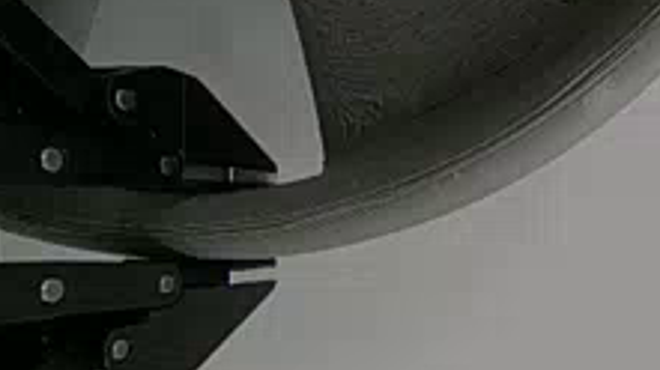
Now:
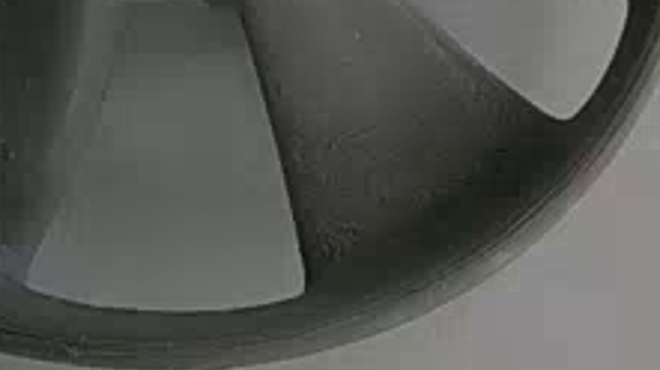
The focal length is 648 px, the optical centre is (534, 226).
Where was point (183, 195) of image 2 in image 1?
[188, 36]
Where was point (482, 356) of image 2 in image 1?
[526, 227]
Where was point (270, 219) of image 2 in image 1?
[285, 64]
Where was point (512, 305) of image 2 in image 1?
[562, 169]
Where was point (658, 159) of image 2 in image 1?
out of view
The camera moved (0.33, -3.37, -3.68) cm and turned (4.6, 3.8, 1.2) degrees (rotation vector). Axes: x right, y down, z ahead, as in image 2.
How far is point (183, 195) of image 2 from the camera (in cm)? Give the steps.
In image 1: (188, 36)
Lens distortion: small
With the camera's turn undone = (188, 36) rotated by (-4.6, -3.8, -1.2) degrees = (135, 93)
Parallax in y = 93 − 195 = -102 px
Pixels from centre = 93 − 226 = -133 px
Depth = (focal length × move down − pixels from centre × move ahead) / parallax = (648 × (-3.37) − (-133) × (-3.68)) / (-102) = (-2183.76 − 489.44) / (-102) = -2673.2 / (-102) = 26.2 cm
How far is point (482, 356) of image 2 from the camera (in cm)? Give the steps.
In image 1: (526, 227)
Lens distortion: small
With the camera's turn undone = (526, 227) rotated by (-4.6, -3.8, -1.2) degrees = (483, 280)
Parallax in y = 280 − 356 = -76 px
Pixels from centre = 280 − 226 = 54 px
Depth = (focal length × move down − pixels from centre × move ahead) / parallax = (648 × (-3.37) − 54 × (-3.68)) / (-76) = (-2183.76 − (-198.72)) / (-76) = -1985.04 / (-76) = 26.1 cm
